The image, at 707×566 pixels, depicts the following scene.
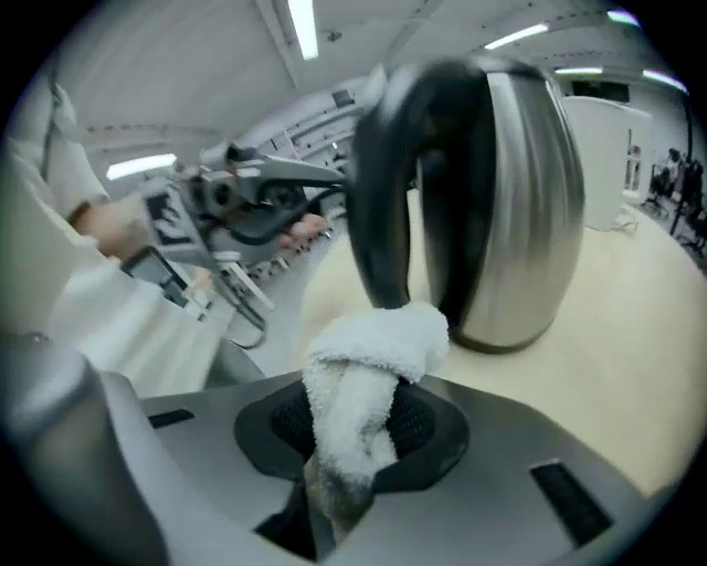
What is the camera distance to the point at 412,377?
0.07 m

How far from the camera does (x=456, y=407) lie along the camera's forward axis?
0.165ft

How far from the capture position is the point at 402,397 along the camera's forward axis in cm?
6.8

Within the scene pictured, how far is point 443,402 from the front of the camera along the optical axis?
5.4 cm

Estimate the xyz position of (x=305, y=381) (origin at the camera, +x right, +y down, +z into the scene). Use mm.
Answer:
(-24, 48, 72)

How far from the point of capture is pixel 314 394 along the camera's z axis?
0.07m

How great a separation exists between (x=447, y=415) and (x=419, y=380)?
2.3 centimetres

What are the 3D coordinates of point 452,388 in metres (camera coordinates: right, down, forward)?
(0.043, 0.047, 0.061)

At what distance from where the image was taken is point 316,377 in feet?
0.23

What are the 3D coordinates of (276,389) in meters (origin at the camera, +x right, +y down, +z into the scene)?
(-0.035, 0.048, 0.064)

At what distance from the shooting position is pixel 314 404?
0.07 m

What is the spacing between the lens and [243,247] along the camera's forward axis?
0.12 m

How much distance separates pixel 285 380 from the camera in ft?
0.24
